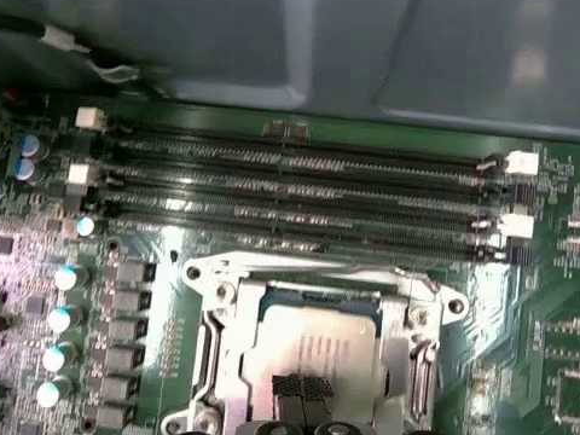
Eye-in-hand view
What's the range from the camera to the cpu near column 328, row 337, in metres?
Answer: 0.163
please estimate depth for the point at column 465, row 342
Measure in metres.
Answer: 0.170
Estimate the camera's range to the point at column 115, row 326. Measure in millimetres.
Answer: 168
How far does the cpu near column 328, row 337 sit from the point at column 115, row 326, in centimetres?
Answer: 7.5
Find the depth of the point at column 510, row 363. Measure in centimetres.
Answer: 16.9
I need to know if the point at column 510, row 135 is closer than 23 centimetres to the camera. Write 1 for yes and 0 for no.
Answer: 1
